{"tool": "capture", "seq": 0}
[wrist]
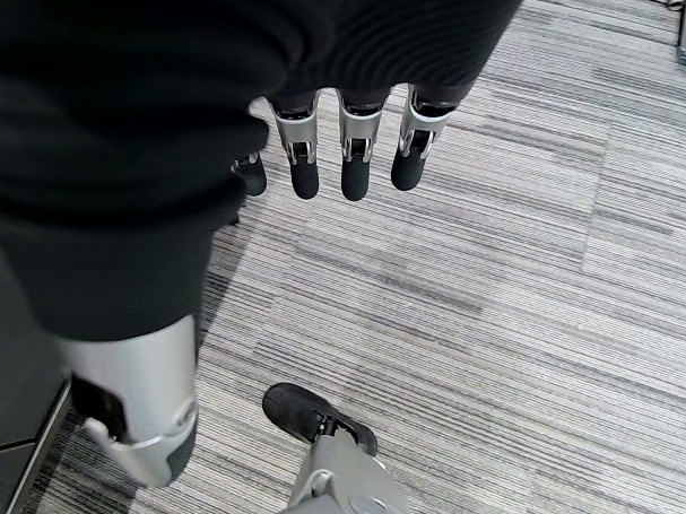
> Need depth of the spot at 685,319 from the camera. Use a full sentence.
The distance between the lens and the spot at 685,319 is 22.1 inches.
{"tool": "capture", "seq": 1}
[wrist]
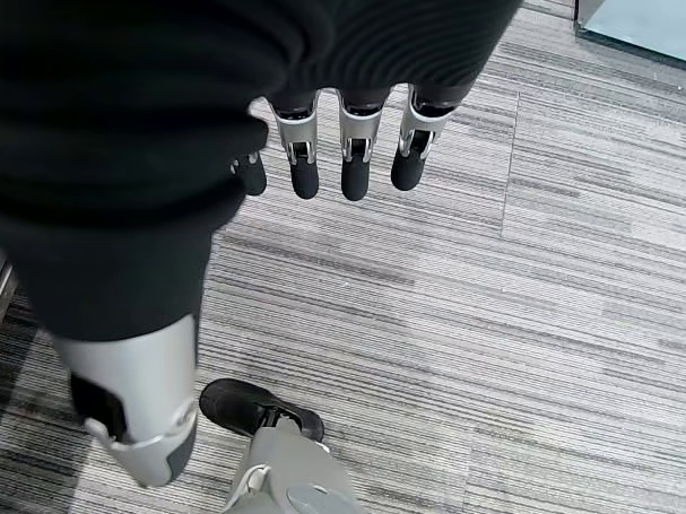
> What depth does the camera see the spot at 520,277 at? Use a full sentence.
Along the camera's viewing axis, the spot at 520,277 is 23.6 inches out.
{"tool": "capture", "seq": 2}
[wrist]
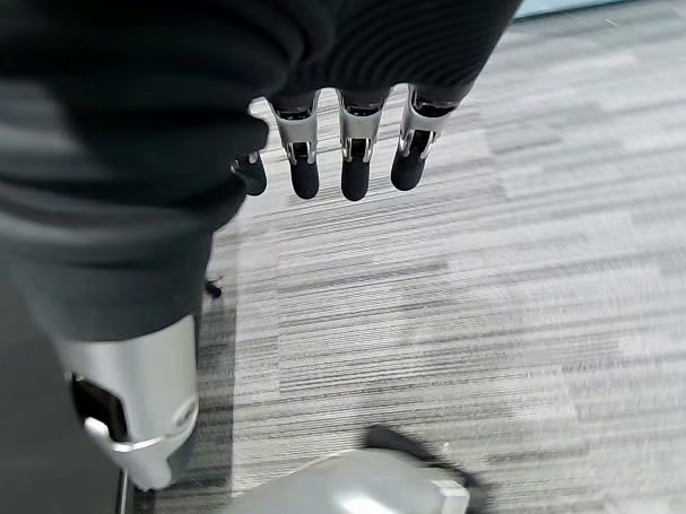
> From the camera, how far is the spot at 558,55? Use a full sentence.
From the viewpoint of this photo, the spot at 558,55 is 31.7 inches away.
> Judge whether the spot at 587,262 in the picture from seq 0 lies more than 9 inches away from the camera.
Yes.
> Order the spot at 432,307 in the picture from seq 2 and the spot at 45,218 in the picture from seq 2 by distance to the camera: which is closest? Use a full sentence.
Between the spot at 432,307 in the picture from seq 2 and the spot at 45,218 in the picture from seq 2, the one closer to the camera is the spot at 45,218 in the picture from seq 2.
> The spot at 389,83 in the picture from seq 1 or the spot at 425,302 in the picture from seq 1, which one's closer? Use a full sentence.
Between the spot at 425,302 in the picture from seq 1 and the spot at 389,83 in the picture from seq 1, the one more in the foreground is the spot at 389,83 in the picture from seq 1.
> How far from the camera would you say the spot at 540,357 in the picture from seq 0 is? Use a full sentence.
In camera coordinates, the spot at 540,357 in the picture from seq 0 has a depth of 21.6 inches.
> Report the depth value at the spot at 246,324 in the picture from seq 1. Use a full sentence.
Looking through the camera, the spot at 246,324 in the picture from seq 1 is about 20.8 inches away.
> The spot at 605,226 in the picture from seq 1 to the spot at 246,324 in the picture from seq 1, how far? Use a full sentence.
The Euclidean distance from the spot at 605,226 in the picture from seq 1 to the spot at 246,324 in the picture from seq 1 measures 24.6 inches.
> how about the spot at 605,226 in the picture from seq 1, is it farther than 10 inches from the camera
Yes.
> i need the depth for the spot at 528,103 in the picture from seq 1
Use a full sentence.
The estimated depth of the spot at 528,103 in the picture from seq 1 from the camera is 27.2 inches.
